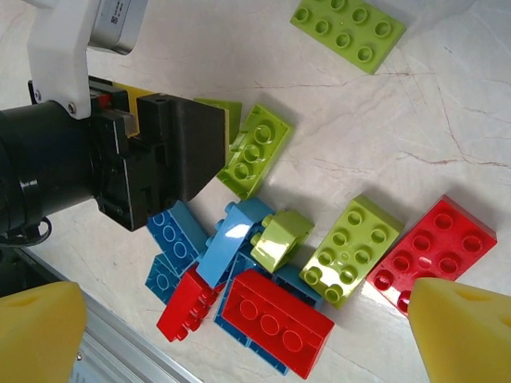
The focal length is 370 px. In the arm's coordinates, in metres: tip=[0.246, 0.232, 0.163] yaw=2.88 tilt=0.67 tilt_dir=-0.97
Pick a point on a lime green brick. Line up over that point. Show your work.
Lime green brick: pixel (350, 26)
Spot straight below the gripper: (367, 212)
Offset right in the image ≈ -0.011 m
Offset up in the image ≈ 0.109 m
Image right, in the arm's axes = (cos(yaw), sin(yaw)) = (cos(2.88), sin(2.88)) = (-0.966, 0.259)
Image up, in the arm's axes = (-sin(yaw), cos(yaw)) = (-0.259, -0.966)
Move = offset right × image right + offset up × image up = -0.011 × (-0.966, 0.259) + 0.109 × (-0.259, -0.966) = (-0.018, -0.108) m
Target = tip + move = (0.246, 0.232) + (-0.018, -0.108) = (0.228, 0.124) m
Length of the move = √((-0.018)² + (-0.108)²) = 0.109 m
Lined up to begin with (within 0.02 m)? 0.109 ≥ 0.02, so no
